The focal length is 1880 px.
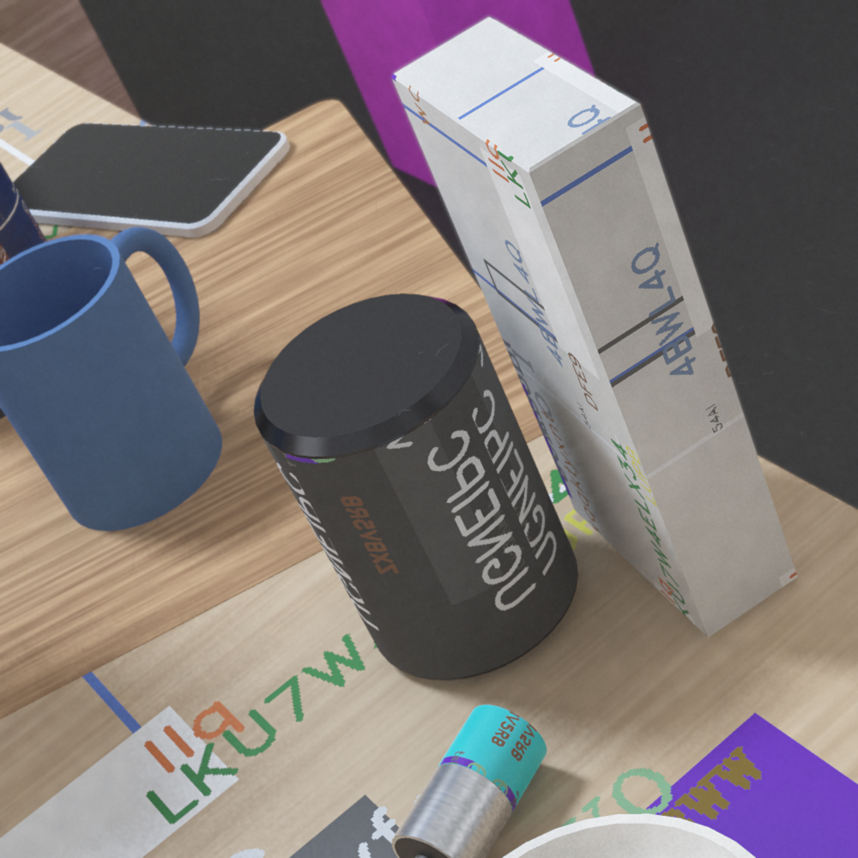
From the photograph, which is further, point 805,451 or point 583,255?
point 805,451

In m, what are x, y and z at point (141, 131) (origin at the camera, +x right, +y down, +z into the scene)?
(-0.150, -0.155, 0.982)

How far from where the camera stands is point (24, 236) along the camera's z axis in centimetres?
89.9

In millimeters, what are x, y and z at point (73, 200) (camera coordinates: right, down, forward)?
(-180, -116, 951)

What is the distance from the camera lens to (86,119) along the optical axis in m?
1.038

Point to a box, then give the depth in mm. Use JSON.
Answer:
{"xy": [601, 313], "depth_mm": 513}

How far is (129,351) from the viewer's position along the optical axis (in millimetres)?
706

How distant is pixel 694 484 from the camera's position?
0.558 meters

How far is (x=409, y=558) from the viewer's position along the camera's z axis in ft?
1.889

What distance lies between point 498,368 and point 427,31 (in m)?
1.687

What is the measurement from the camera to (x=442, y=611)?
590mm

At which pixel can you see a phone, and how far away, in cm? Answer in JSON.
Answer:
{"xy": [148, 177], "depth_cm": 94.1}

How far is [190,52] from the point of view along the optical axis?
3.288 metres

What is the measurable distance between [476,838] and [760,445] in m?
1.523

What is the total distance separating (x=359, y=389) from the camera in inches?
22.21

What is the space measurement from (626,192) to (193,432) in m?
0.288

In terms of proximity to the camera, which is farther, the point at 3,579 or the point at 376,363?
the point at 3,579

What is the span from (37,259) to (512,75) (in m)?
0.282

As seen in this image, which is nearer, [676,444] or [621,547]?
[676,444]
